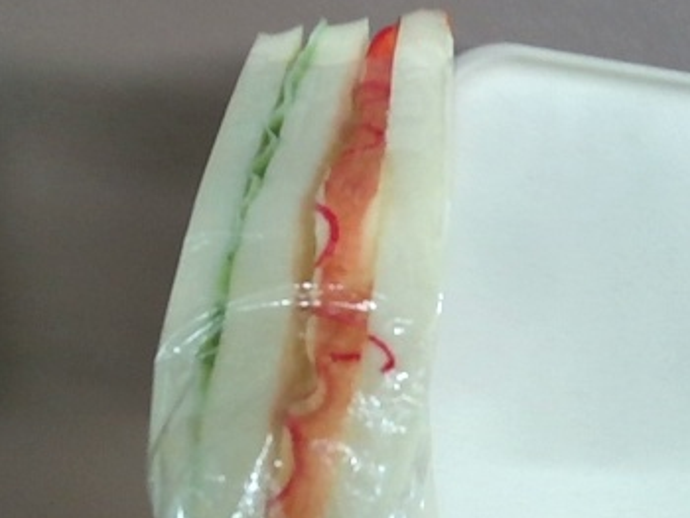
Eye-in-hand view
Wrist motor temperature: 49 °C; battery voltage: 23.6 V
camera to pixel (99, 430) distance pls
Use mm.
about 336 mm
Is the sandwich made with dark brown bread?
No, the bread is white.
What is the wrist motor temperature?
The wrist motor temperature is 49 °C.
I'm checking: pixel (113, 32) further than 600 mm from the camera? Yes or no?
no
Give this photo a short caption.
Plastic-wrapped sandwich beside a white tray
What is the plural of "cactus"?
The plural of "cactus" is "cacti" or "cactuses".
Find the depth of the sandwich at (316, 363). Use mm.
about 122 mm
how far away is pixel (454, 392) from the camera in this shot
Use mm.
about 320 mm
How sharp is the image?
Soft and slightly blurry
